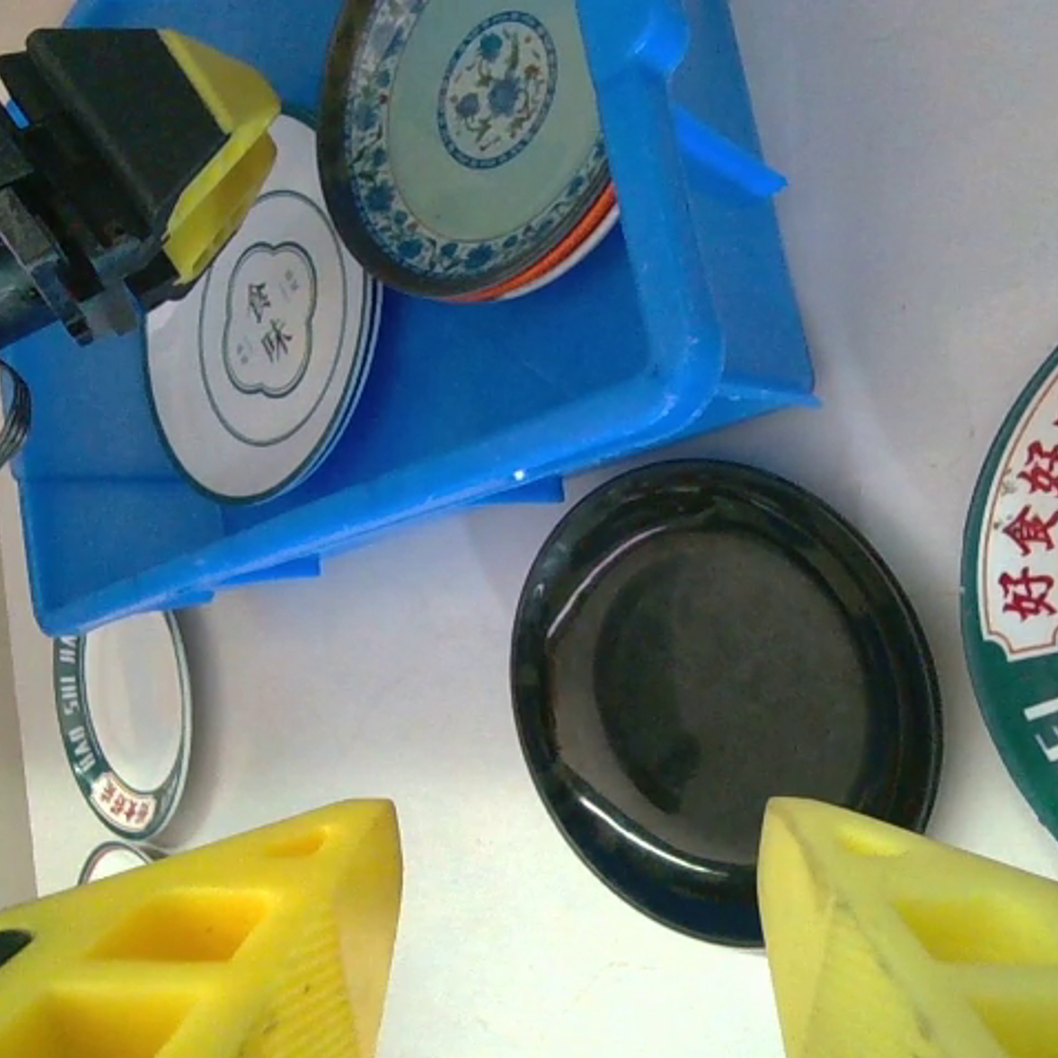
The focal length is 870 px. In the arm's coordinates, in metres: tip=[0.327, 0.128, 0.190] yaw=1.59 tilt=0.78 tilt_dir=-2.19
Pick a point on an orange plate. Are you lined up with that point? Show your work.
Orange plate: at (572, 240)
Where the gripper would land if lowered straight down: (973, 652)
Error right in the picture ~ -0.117 m
Error up in the picture ~ 0.120 m
Picture right, in the arm's axes = (cos(yaw), sin(yaw)) = (cos(1.59), sin(1.59)) = (-0.019, 1.000)
Picture up, in the arm's axes = (-sin(yaw), cos(yaw)) = (-1.000, -0.019)
Move = error right * picture right + error up * picture up = -0.117 * (-0.019, 1.000) + 0.120 * (-1.000, -0.019) = (-0.118, -0.119) m
Target = tip + move = (0.327, 0.128) + (-0.118, -0.119) = (0.209, 0.009) m
Length of the move = sqrt((-0.118)**2 + (-0.119)**2) = 0.168 m
Lined up (within 0.02 m)? 0.168 >= 0.02, so no
